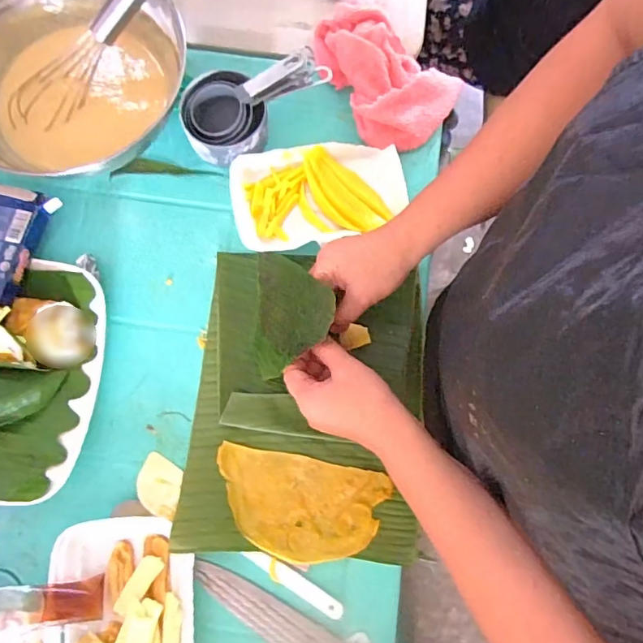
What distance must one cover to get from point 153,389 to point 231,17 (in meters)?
0.447

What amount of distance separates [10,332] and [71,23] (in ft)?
1.153

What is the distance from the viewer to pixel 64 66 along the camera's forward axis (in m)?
0.520

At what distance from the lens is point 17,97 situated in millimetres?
504

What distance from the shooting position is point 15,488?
1.493 feet

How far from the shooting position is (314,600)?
1.503ft

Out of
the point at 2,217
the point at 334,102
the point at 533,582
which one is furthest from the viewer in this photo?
the point at 334,102

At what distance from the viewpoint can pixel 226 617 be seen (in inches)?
17.97

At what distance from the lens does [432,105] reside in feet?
1.773

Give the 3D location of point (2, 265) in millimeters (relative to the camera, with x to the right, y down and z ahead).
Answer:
(-313, -55, 474)

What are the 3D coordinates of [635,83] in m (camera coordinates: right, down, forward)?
(0.121, -0.092, 0.187)

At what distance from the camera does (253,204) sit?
519 mm

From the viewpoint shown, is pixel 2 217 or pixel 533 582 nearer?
pixel 533 582

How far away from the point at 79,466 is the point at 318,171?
0.390 m

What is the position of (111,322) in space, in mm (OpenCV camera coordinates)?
(-220, 1, 506)

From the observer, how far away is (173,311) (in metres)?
0.513

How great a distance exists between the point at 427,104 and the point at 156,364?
16.03 inches

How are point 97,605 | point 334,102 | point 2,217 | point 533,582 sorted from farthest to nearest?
point 334,102 > point 2,217 > point 97,605 > point 533,582

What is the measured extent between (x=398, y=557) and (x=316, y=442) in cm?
13.3

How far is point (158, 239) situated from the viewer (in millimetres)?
528

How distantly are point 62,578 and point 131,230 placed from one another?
34.7 cm

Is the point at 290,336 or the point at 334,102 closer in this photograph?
the point at 290,336

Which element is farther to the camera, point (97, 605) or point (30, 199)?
point (30, 199)
